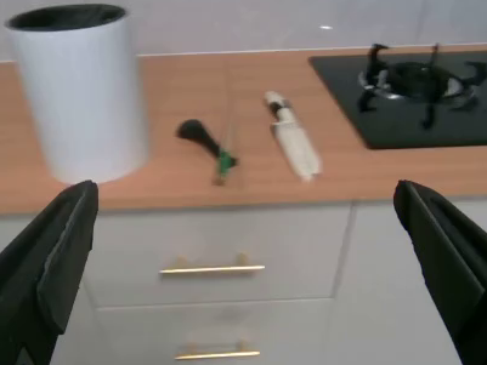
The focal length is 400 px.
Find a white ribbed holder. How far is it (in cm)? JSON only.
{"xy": [75, 92], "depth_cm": 37.9}
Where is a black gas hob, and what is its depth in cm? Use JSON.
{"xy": [464, 92], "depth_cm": 59.6}
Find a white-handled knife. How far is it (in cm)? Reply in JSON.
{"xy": [292, 133], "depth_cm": 49.9}
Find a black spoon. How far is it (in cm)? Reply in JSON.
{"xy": [196, 136], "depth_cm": 50.0}
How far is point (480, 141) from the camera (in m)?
0.499
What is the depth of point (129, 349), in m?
0.619
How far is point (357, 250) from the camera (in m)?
0.492
